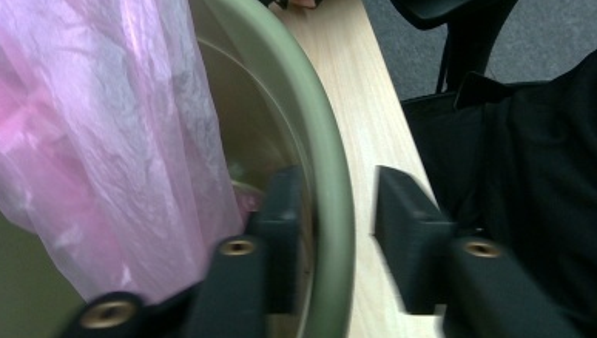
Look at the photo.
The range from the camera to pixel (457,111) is 17.2 inches.
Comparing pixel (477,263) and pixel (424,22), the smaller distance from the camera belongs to pixel (477,263).
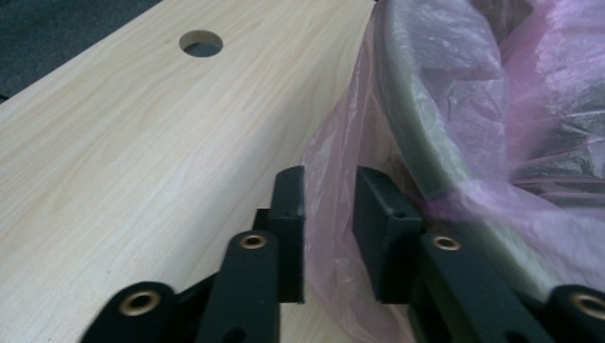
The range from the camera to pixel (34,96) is 11.3 inches.
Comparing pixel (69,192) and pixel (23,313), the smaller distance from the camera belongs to pixel (23,313).
